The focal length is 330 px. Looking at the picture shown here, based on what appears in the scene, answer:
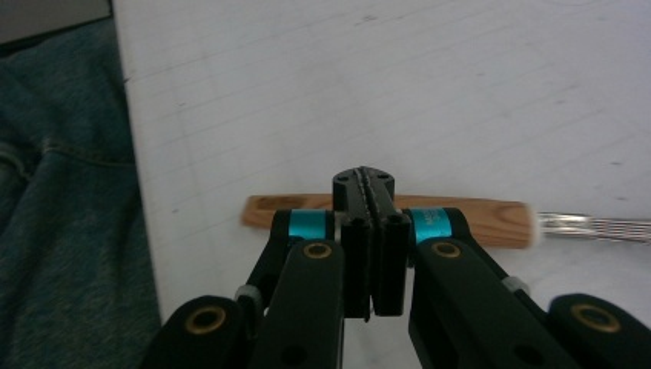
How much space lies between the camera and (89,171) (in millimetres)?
272

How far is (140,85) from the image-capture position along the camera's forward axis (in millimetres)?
204

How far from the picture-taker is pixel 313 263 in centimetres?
6.5

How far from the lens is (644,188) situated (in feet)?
0.492

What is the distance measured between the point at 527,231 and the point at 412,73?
0.361 feet

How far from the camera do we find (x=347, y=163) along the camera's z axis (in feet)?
0.543

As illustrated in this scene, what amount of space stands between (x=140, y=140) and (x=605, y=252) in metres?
0.227

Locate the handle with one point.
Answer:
(475, 222)

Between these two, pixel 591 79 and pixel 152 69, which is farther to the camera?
pixel 152 69

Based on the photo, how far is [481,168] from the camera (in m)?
0.160

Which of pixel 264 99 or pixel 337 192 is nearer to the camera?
pixel 337 192

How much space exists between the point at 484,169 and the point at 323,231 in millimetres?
110

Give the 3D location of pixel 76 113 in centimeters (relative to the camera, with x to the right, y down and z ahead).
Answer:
(-23.1, -6.6, 30.7)

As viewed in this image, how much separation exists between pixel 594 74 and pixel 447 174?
11.2cm

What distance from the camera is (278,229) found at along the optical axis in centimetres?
8.4

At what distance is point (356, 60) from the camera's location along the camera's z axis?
0.201m

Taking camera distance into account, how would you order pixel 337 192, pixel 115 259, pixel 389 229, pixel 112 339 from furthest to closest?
pixel 115 259
pixel 112 339
pixel 337 192
pixel 389 229

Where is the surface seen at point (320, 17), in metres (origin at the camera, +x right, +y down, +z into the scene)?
(-0.003, -0.112, 0.224)
